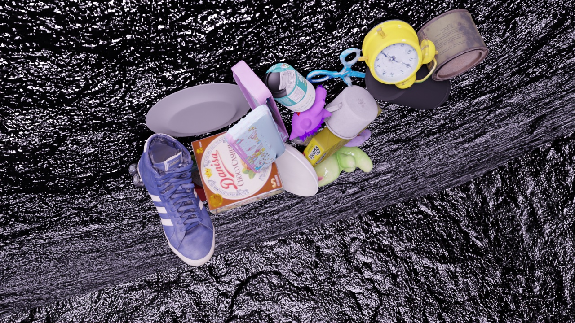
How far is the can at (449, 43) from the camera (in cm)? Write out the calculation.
Edge pixels: (431, 77), (488, 49)
Real span ≈ 10.0 cm
Apparent span = √((488 - 431)² + (77 - 49)²) = 64 px
Focal length ≈ 410 px
Distance from the camera = focal length × real span / apparent span = 410 × 10.0 / 64 = 64.1 cm
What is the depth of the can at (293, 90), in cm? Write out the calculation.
Edge pixels: (267, 70), (310, 107)
Real span ≈ 9.0 cm
Apparent span = √((310 - 267)² + (107 - 70)²) = 57 px
Distance from the camera = focal length × real span / apparent span = 410 × 9.0 / 57 = 64.7 cm
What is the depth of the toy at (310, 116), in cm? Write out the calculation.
Edge pixels: (325, 97), (289, 137)
Real span ≈ 9.5 cm
Apparent span = √((325 - 289)² + (137 - 97)²) = 54 px
Distance from the camera = focal length × real span / apparent span = 410 × 9.5 / 54 = 72.1 cm
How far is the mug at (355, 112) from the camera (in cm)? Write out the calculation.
Edge pixels: (330, 131), (370, 93)
Real span ≈ 10.3 cm
Apparent span = √((370 - 330)² + (131 - 93)²) = 55 px
Distance from the camera = focal length × real span / apparent span = 410 × 10.3 / 55 = 76.8 cm
